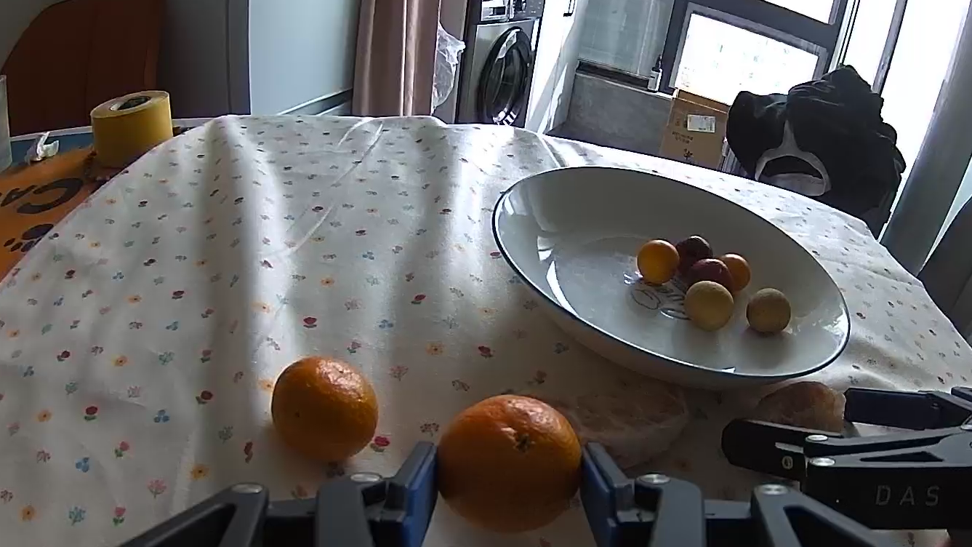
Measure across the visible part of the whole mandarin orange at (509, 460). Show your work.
Physical span ≈ 3.6 cm
Edges: (509, 395), (509, 532)
Apparent span = 532 - 395 = 137 px
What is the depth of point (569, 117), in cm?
278.9
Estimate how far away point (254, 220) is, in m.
0.291
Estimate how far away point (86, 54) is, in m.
0.701
